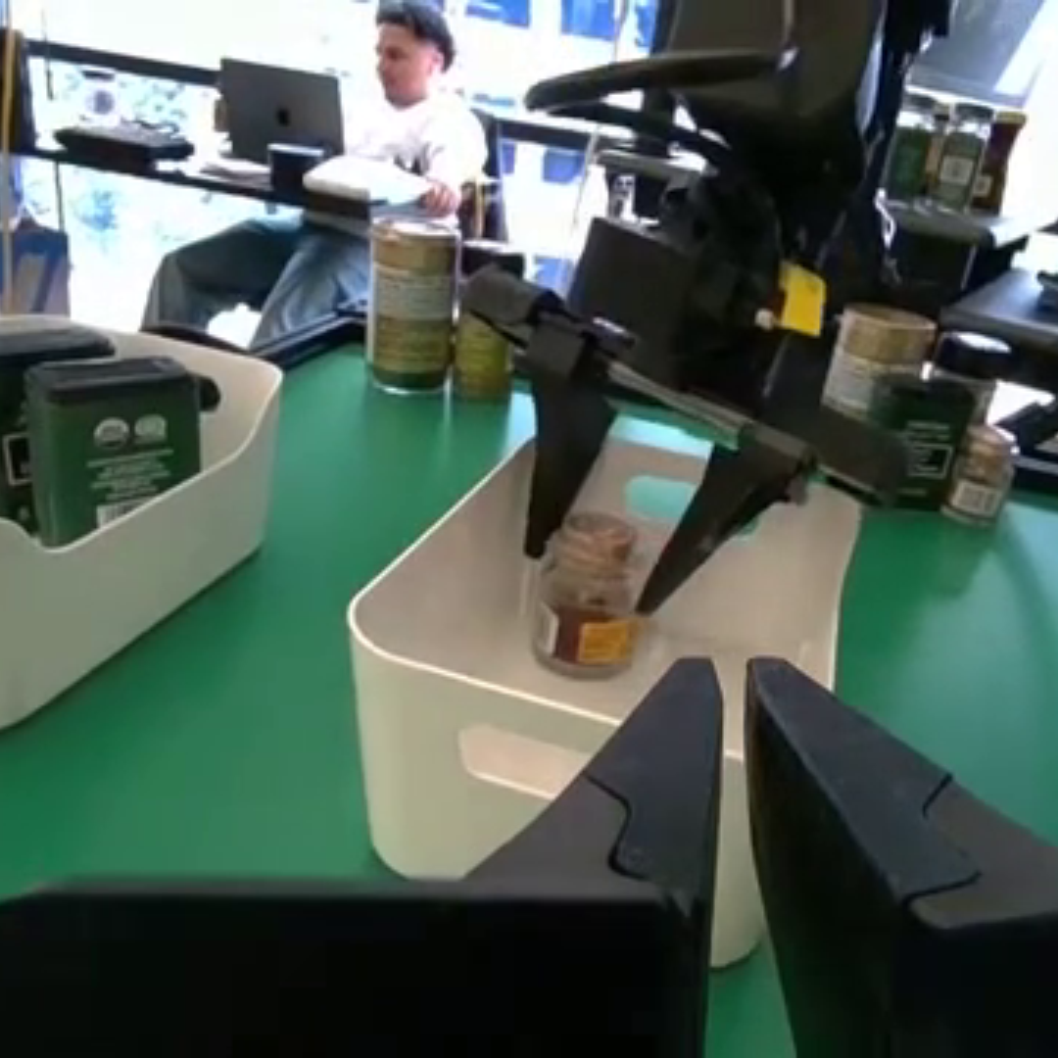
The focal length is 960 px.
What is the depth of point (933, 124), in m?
1.029
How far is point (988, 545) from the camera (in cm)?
58.3
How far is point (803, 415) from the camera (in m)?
0.327
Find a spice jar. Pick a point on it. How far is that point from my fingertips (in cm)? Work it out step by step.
Where the fingertips would meet: at (704, 706), depth ≈ 11.0 cm
Spice jar: at (586, 630), depth ≈ 37.4 cm
Forward = object depth − fingertip depth = 37.4 − 11.0 = 26.4 cm
Right of the fingertips ≈ -2.2 cm
Down from the fingertips ≈ 1.7 cm
Straight-line distance = √(forward² + right² + down²) = √(26.4² + (-2.2)² + 1.7²) = 26.5 cm
